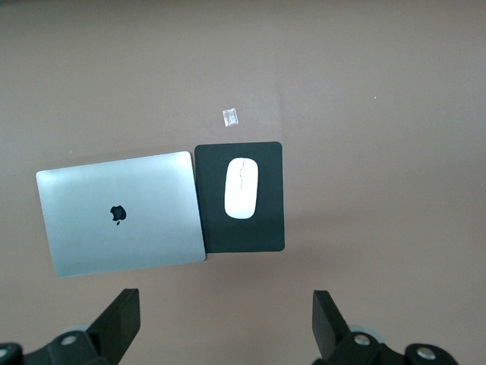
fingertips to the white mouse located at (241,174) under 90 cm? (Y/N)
Y
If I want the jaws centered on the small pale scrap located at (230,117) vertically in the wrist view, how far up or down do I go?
Up by 15.4 cm
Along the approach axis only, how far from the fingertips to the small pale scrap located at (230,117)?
Roughly 39.2 cm
